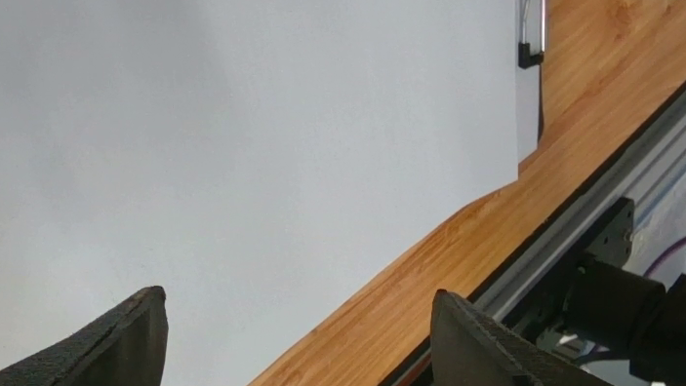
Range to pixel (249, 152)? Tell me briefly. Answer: The depth is 26.6 centimeters.
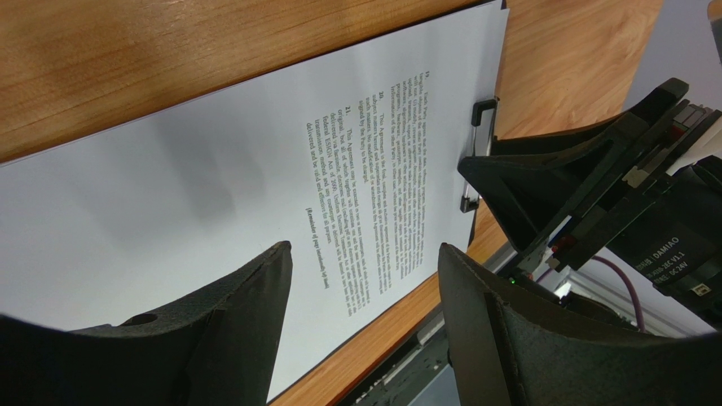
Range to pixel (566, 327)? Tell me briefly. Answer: The depth is 6.9 centimeters.
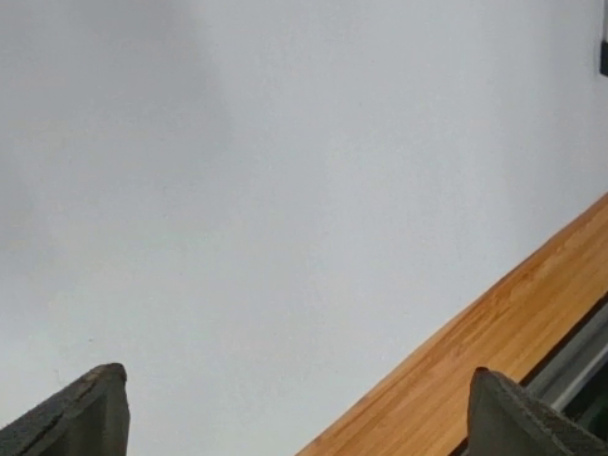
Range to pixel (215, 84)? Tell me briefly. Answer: The depth is 23.3 centimeters.
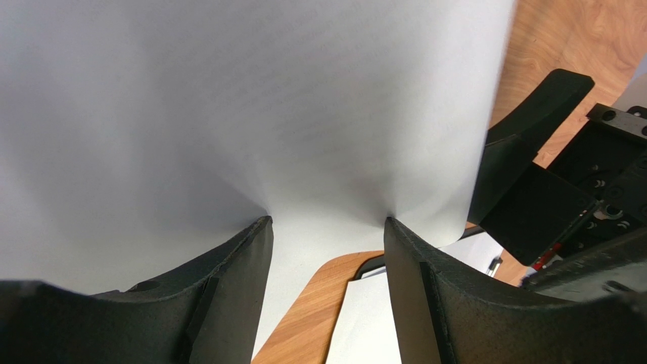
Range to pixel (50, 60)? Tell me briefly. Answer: The depth is 8.2 centimeters.
